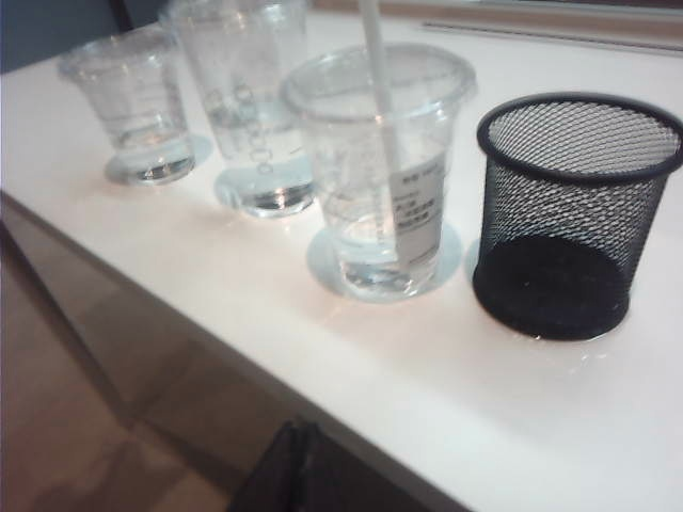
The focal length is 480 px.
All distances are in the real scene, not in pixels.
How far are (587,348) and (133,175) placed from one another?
379 mm

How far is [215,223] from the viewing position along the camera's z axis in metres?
0.380

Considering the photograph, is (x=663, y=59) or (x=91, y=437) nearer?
(x=663, y=59)

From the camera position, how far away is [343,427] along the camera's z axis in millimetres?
235

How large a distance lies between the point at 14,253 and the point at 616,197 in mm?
916

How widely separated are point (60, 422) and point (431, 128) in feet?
4.218

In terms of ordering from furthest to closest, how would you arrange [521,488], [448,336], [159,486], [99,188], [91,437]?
1. [91,437]
2. [159,486]
3. [99,188]
4. [448,336]
5. [521,488]

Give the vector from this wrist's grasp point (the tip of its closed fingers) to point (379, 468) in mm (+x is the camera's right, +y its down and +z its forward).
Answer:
(24, 63, 131)

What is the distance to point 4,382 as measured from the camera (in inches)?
51.12

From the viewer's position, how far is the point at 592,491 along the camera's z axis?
0.197 metres

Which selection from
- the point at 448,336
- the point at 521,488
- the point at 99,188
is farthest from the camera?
the point at 99,188

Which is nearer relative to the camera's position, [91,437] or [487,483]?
[487,483]

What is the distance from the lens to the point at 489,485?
204 millimetres

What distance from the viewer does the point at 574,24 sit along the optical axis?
0.652 metres

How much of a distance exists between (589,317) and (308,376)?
0.486 feet

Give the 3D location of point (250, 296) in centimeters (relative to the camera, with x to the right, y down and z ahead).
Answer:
(-6.2, 2.7, 31.0)

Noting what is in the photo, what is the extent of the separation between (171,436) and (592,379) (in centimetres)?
106.1

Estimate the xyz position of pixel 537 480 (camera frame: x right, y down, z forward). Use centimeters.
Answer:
(7.9, 9.4, 20.3)

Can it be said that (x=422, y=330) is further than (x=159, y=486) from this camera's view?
No

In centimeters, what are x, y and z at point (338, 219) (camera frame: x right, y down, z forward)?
(-0.5, -1.9, 26.0)

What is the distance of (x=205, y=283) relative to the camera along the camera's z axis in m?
0.325

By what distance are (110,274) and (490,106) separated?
1.245ft

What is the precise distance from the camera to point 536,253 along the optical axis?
0.770 ft

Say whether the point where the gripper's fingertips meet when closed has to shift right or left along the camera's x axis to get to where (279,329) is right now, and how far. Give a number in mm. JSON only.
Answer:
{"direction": "left", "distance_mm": 31}

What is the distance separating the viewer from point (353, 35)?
732 millimetres

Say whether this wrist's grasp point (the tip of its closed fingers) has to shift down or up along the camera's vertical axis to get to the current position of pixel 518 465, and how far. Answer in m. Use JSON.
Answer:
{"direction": "down", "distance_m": 0.053}

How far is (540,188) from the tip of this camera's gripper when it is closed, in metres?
0.158
